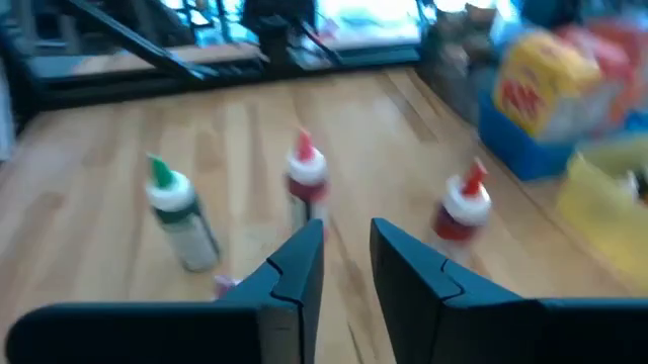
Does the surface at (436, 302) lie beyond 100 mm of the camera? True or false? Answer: False
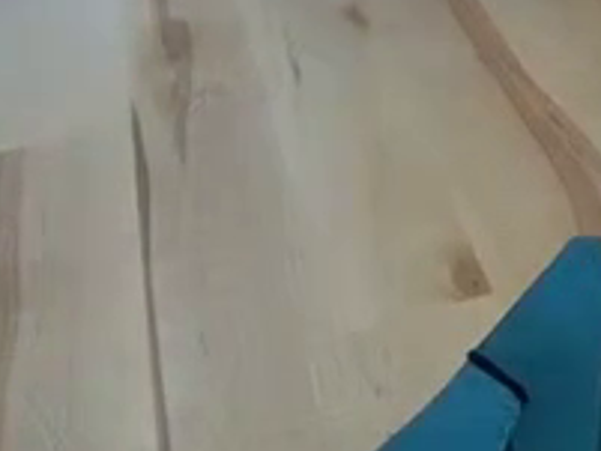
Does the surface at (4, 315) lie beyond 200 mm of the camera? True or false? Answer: True
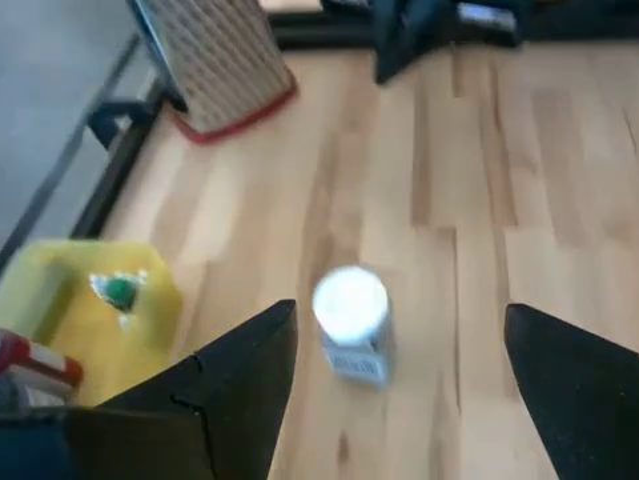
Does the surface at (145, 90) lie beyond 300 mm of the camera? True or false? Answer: True
